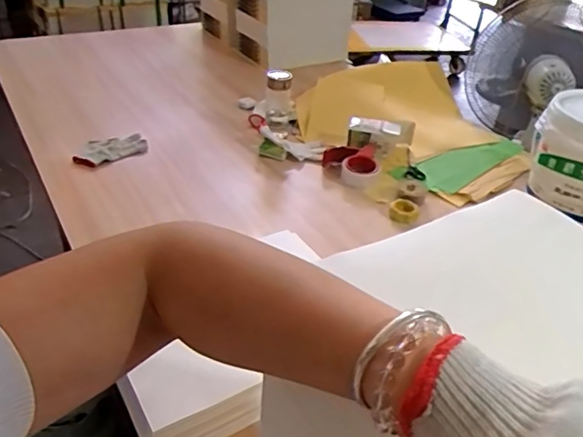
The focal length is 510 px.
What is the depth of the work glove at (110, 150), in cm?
136.8
